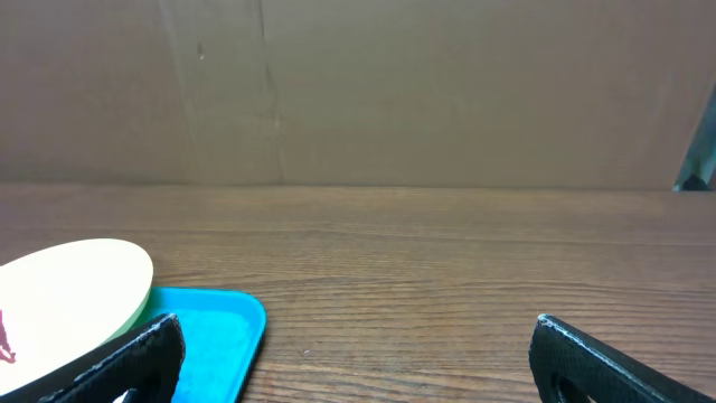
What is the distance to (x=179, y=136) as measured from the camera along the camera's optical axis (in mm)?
613

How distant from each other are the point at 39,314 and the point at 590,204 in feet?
2.305

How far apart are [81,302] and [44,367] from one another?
0.249 ft

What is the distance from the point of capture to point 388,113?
0.566 m

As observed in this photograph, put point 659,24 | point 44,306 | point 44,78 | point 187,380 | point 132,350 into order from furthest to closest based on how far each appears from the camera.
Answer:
point 44,78, point 659,24, point 44,306, point 187,380, point 132,350

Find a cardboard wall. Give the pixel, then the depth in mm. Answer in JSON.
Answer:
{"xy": [446, 88], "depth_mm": 541}

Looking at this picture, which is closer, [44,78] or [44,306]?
[44,306]

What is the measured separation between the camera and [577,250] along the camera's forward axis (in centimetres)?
44.5

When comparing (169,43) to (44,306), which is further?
(169,43)

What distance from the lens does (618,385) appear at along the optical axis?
0.064 m

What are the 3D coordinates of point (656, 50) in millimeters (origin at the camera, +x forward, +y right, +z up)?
(491, 412, 204)

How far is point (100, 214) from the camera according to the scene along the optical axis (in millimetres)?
555

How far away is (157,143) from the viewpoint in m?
0.624

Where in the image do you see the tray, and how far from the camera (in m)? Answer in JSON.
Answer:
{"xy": [218, 325], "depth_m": 0.342}

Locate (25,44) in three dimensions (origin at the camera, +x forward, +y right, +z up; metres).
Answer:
(0.561, -0.514, 0.243)

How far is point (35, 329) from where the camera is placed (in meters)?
0.331

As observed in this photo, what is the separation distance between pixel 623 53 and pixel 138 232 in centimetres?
71.9

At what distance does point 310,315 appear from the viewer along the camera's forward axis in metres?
0.356

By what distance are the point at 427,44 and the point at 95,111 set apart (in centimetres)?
55.3
